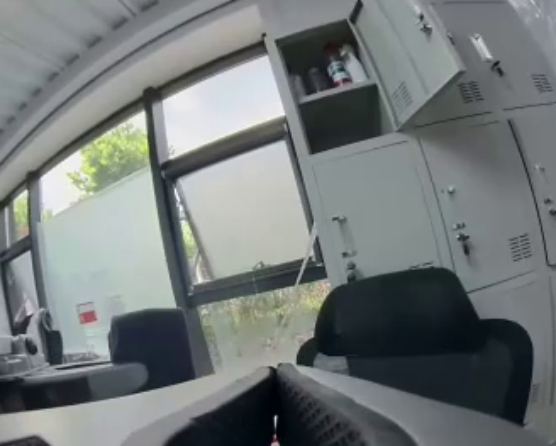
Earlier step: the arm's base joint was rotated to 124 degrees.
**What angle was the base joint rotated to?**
124 degrees

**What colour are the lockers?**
Light grey

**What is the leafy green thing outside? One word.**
Tree

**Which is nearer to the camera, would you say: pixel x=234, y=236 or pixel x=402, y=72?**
pixel x=402, y=72

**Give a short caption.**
Office corner by the windows

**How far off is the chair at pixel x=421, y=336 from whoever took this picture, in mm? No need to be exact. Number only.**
461

